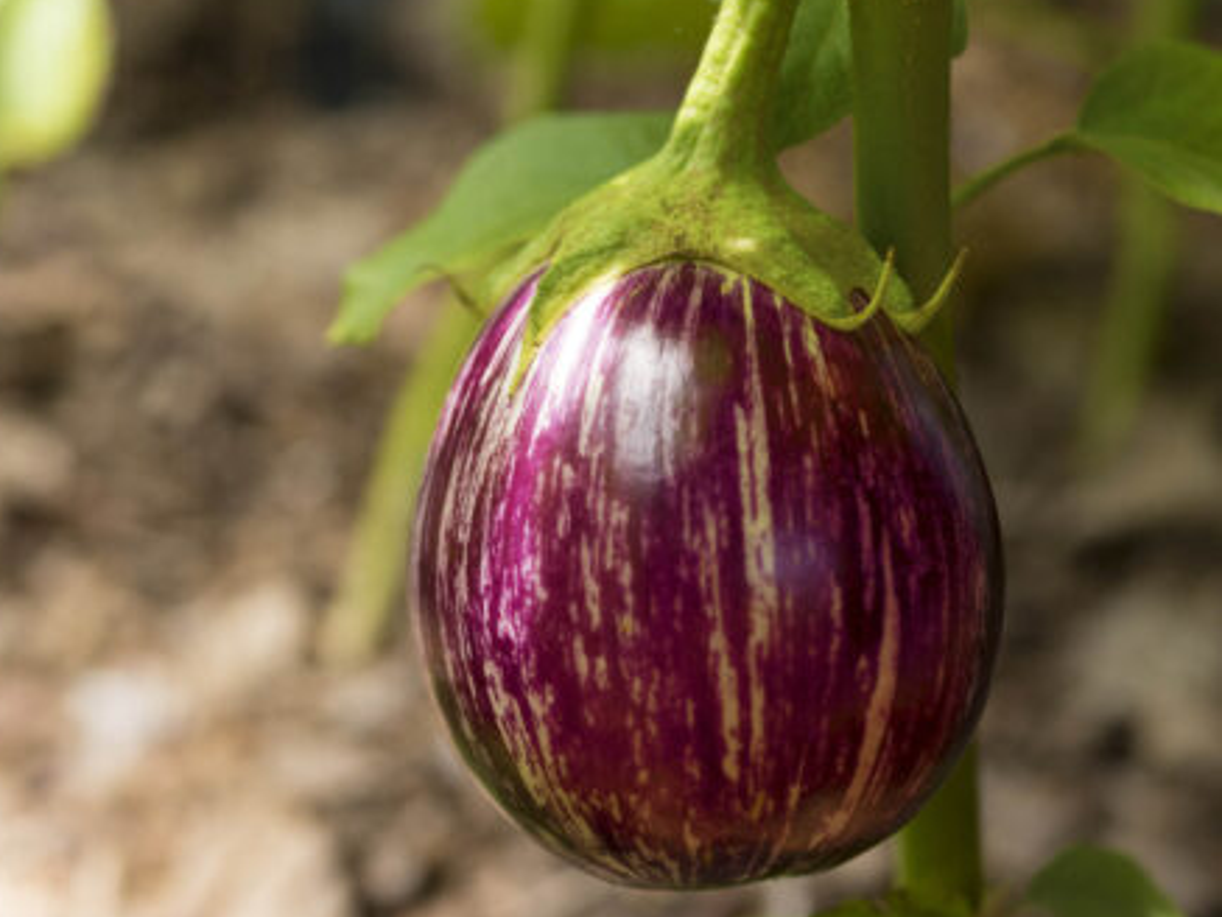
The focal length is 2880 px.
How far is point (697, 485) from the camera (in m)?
0.347
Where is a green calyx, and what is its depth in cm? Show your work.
Pixel: (722, 241)
Opposite edges: (543, 236), (957, 264)
Apparent size = √((957 - 543)² + (264 - 236)²) = 415 px
Physical size ≈ 5.3 cm
Distance = focal length · physical size / apparent size = 2880 · 5.3 / 415 = 36.8 cm
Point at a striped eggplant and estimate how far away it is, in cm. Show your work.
Pixel: (703, 580)
Opposite edges: (608, 283), (803, 870)
Apparent size = √((803 - 608)² + (870 - 283)²) = 619 px
Physical size ≈ 7.6 cm
Distance = focal length · physical size / apparent size = 2880 · 7.6 / 619 = 35.4 cm
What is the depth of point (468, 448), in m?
0.367
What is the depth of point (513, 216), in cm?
43.2
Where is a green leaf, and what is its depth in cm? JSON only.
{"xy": [594, 152], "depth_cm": 43.6}
